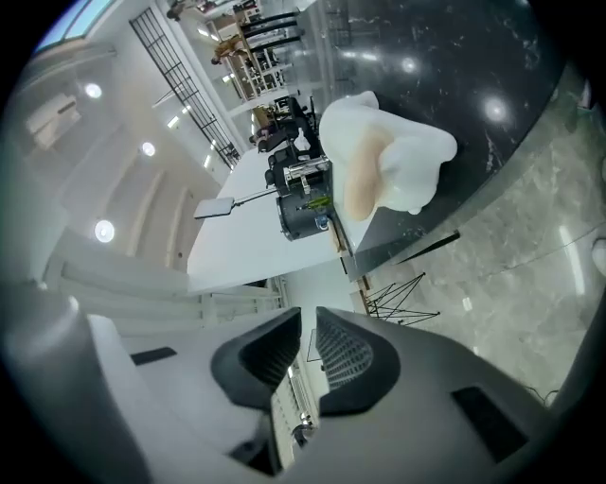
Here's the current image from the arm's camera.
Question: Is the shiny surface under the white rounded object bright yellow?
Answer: No, it's black.

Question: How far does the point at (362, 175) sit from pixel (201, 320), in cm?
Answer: about 267.9 centimetres

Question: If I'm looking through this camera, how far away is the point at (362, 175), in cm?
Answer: about 9.5 centimetres

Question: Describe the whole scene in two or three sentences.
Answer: A gripper with dark, ridged fingertips is in the foreground of a wide, tilted view of a bright indoor room. A white, rounded object with a tan part rests on a shiny black surface, with various dark items beside it. The room has round ceiling lights, pale walls and a glossy grey floor.

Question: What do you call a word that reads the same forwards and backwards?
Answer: A palindrome

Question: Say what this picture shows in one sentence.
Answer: It shows a gripper's view of a bright room, with a white and tan rounded object on a glossy black surface.

